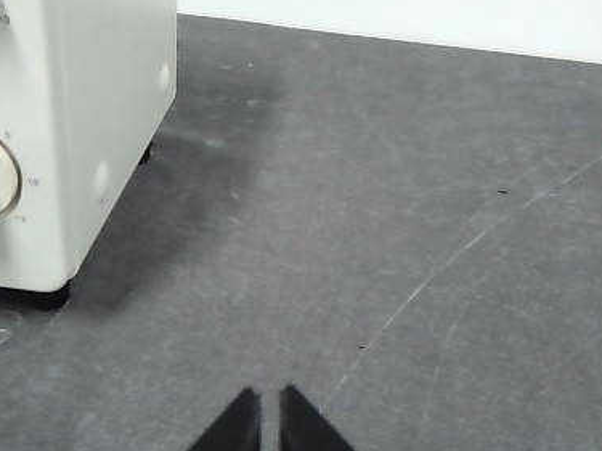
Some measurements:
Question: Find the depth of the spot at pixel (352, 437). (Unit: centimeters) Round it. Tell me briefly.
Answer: The spot at pixel (352, 437) has a depth from the camera of 28 cm.

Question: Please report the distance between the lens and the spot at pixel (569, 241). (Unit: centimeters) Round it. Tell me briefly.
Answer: Seen from the camera, the spot at pixel (569, 241) lies at a depth of 42 cm.

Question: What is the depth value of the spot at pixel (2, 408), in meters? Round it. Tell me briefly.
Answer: Relative to the camera, the spot at pixel (2, 408) sits at a depth of 0.27 m.

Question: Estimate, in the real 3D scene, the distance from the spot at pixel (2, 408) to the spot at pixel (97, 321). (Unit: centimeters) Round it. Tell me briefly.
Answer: Straight-line distance, the spot at pixel (2, 408) to the spot at pixel (97, 321): 6 cm.

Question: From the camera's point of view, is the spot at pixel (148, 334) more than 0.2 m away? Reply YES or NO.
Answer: YES

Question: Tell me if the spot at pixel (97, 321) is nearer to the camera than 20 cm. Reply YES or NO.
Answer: NO

